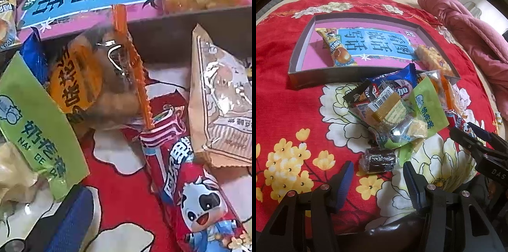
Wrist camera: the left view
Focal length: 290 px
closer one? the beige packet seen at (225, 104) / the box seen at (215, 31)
The beige packet
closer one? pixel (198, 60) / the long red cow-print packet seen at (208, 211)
The long red cow-print packet seen at (208, 211)
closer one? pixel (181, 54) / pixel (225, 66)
Pixel (225, 66)
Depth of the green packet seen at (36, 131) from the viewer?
15.3 centimetres
